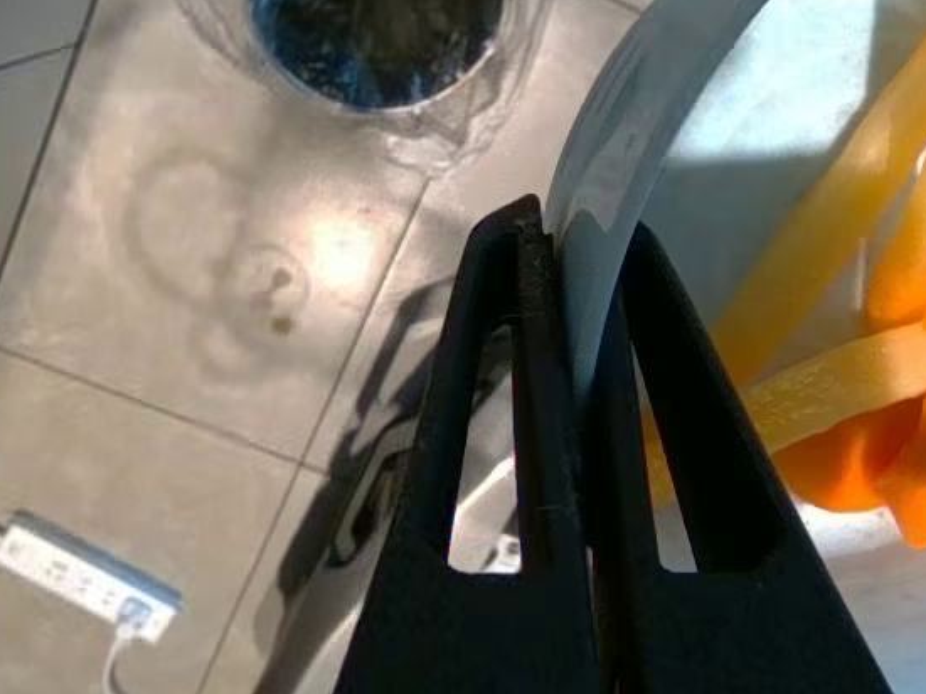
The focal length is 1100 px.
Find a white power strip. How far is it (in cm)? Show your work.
Location: (41, 553)
Edge pixels: (5, 532), (169, 621)
Size in pixels = sqrt((169 - 5)^2 + (621 - 532)^2) = 187 px
Real size ≈ 20.8 cm
Depth = focal length * real size / size in pixels = 1100 * 20.8 / 187 = 122.4 cm
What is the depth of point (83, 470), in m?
1.221
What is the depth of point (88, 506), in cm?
123.5
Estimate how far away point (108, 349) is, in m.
1.175
